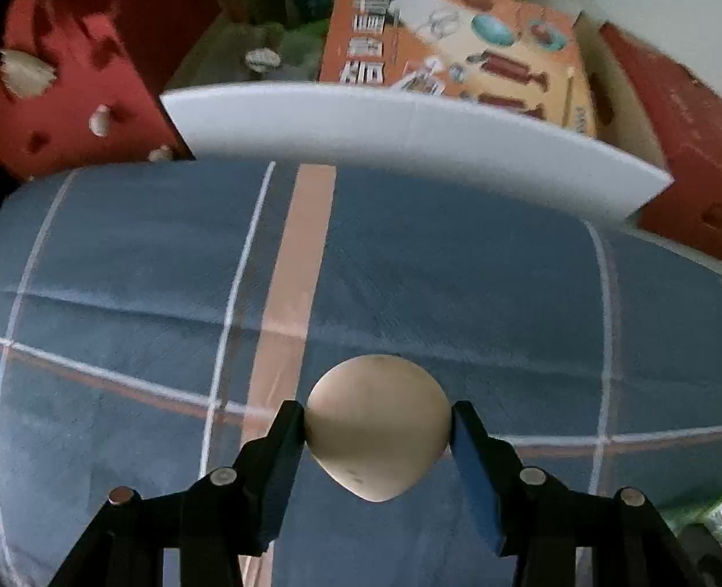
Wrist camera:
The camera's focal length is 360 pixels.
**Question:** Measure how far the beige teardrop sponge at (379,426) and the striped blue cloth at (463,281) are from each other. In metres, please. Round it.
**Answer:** 0.12

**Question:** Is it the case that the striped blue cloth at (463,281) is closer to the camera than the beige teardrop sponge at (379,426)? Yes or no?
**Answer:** no

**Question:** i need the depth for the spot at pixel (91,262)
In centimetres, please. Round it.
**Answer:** 20

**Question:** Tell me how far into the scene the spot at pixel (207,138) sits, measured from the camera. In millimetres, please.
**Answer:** 247

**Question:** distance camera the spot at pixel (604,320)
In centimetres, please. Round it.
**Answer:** 20

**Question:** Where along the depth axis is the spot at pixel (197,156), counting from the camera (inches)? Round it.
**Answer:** 11

